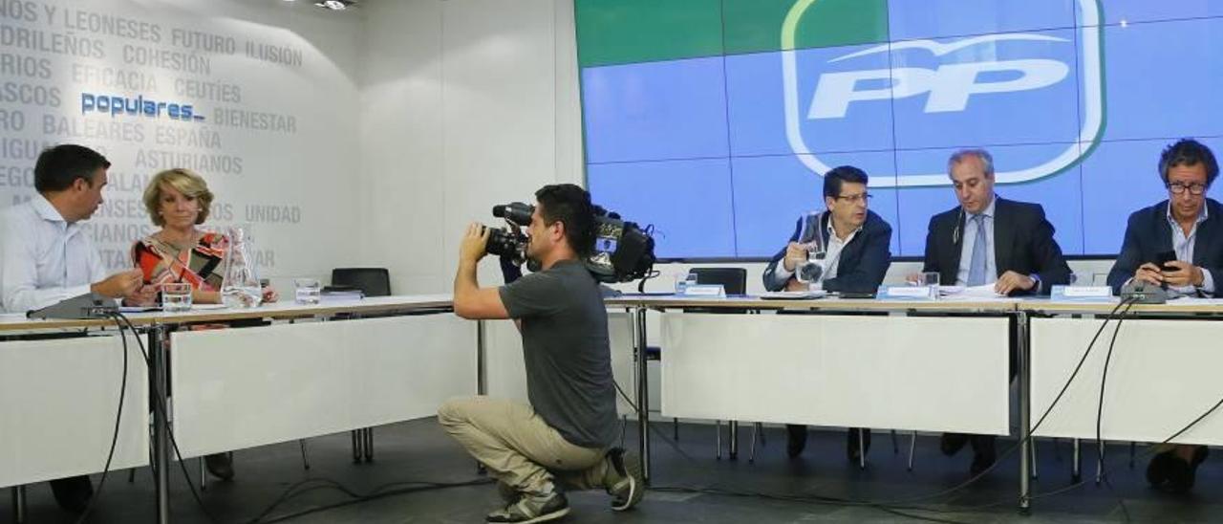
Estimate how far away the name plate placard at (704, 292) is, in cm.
489.8
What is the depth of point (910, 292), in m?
4.336
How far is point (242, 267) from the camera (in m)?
4.305
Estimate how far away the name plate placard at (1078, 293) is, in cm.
404.3
